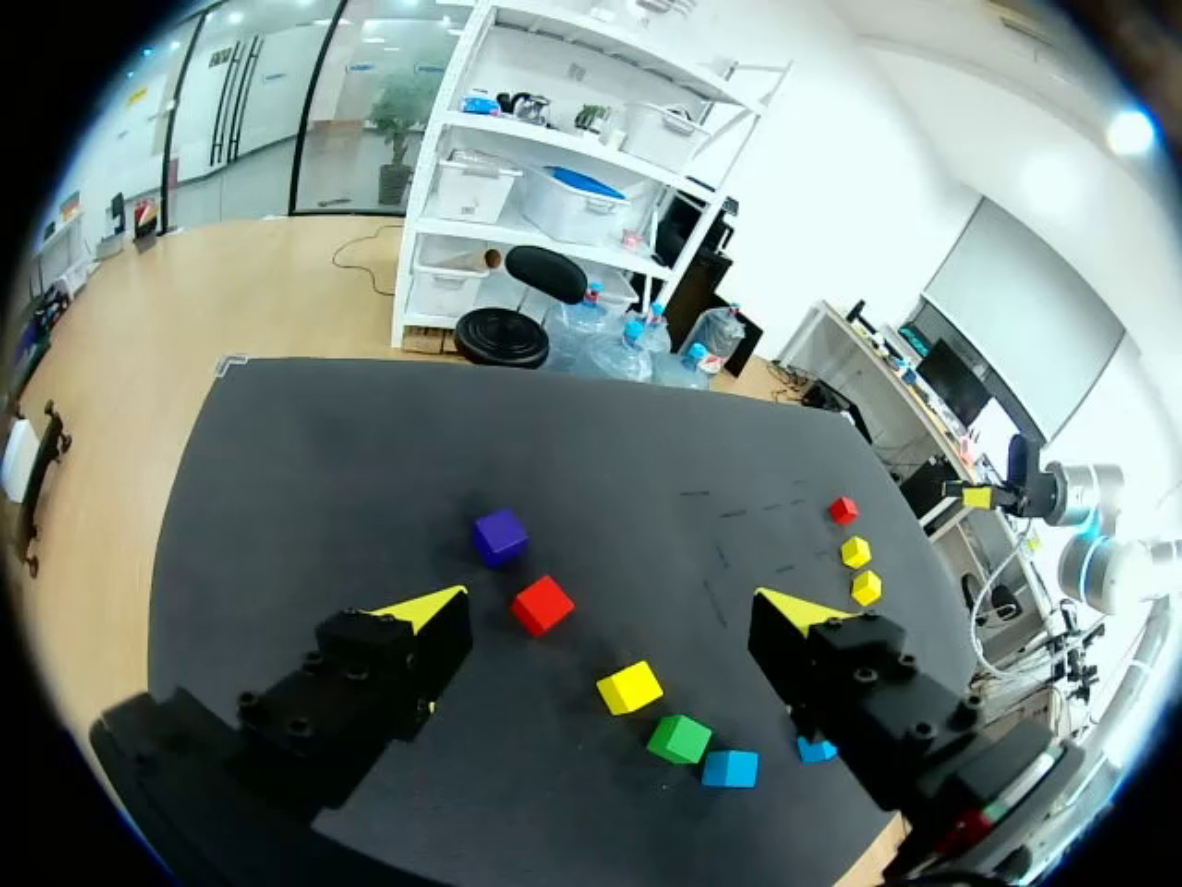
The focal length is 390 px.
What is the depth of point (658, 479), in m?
0.418
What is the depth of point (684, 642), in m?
0.298
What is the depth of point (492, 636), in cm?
24.3
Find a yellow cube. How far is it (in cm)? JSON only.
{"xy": [630, 688], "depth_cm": 22.8}
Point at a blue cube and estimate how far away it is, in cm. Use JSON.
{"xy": [728, 767], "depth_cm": 20.3}
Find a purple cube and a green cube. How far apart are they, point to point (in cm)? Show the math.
Purple cube: at (499, 536), depth ≈ 26.9 cm
Green cube: at (678, 740), depth ≈ 21.1 cm
Difference in the image plane ≈ 18.7 cm
Depth difference = 26.9 − 21.1 = 5.8 cm
Distance = √(difference in the image plane² + depth difference²) = √(18.7² + 5.8²) = 19.6 cm
